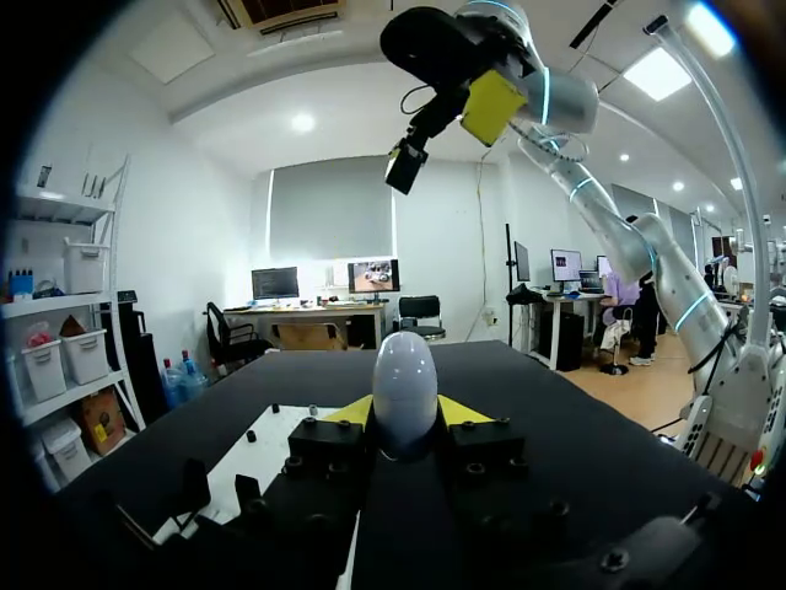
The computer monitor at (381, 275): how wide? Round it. Around 32 cm across.
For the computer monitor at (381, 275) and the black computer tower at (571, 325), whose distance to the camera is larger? I'd go with the computer monitor.
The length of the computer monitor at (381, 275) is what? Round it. Maybe 52 cm.
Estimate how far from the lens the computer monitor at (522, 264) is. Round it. It's about 219 cm away.
